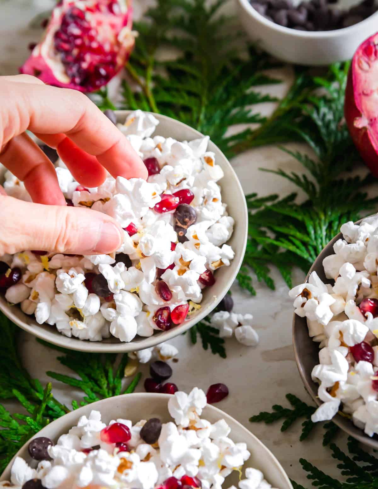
* **distance from camera to the pomegranate seed at pixel (115, 434):** 30 cm.
* **physical length of the pomegranate seed at pixel (115, 434):** 1 cm.
